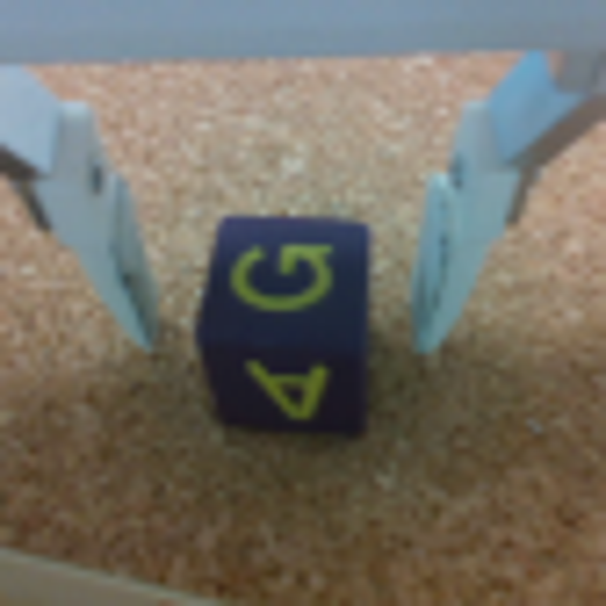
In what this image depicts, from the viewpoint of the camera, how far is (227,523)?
6.36 inches

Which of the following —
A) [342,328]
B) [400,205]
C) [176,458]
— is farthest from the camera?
[400,205]

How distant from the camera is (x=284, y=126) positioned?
0.790 feet

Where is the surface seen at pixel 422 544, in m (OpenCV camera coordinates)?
(0.023, 0.050, 0.157)

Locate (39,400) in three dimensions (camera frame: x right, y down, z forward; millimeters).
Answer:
(-65, 23, 183)

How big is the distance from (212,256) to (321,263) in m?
0.023

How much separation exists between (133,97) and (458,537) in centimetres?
17.6

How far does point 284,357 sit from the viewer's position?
149mm

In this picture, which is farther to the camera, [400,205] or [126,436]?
[400,205]

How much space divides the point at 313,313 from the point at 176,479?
5.1 cm

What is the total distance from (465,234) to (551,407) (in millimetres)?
46

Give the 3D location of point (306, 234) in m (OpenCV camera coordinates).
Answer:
(-0.001, -0.015, 0.162)

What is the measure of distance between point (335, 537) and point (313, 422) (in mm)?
25

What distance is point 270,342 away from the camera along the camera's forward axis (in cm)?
14.7

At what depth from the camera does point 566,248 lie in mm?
205

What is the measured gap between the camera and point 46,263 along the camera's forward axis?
210 mm

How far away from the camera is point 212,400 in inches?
6.55

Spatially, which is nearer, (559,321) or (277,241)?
(277,241)

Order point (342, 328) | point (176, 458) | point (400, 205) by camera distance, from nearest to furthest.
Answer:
1. point (342, 328)
2. point (176, 458)
3. point (400, 205)

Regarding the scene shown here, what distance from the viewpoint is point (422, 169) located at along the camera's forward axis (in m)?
0.226

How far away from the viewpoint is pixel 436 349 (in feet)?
0.612

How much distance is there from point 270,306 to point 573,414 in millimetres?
76

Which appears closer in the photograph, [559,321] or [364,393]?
[364,393]
